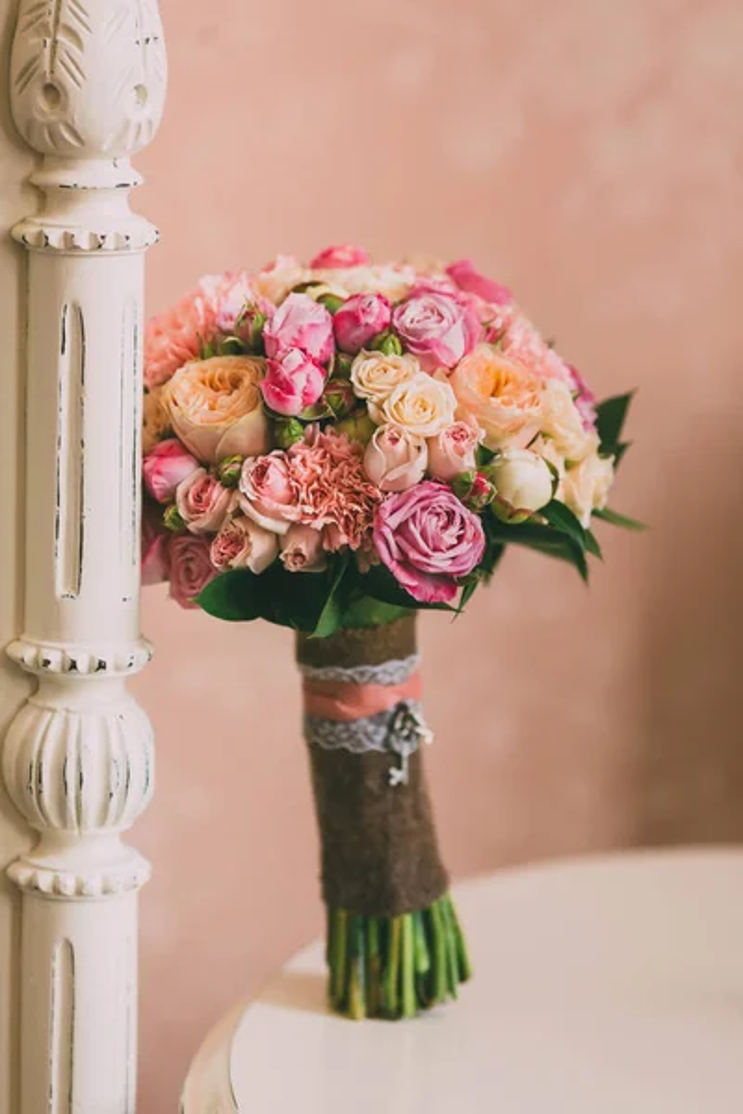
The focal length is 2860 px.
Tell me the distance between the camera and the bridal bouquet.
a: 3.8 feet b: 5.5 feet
a
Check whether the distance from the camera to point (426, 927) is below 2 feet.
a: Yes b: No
b
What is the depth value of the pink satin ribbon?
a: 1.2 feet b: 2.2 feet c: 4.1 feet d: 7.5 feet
c
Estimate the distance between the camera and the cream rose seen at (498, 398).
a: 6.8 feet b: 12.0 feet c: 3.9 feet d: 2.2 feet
c
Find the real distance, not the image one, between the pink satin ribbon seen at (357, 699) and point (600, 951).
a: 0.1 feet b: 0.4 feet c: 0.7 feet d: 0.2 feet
c
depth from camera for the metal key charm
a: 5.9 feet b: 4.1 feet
b
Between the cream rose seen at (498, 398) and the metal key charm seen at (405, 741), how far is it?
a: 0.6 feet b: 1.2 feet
a
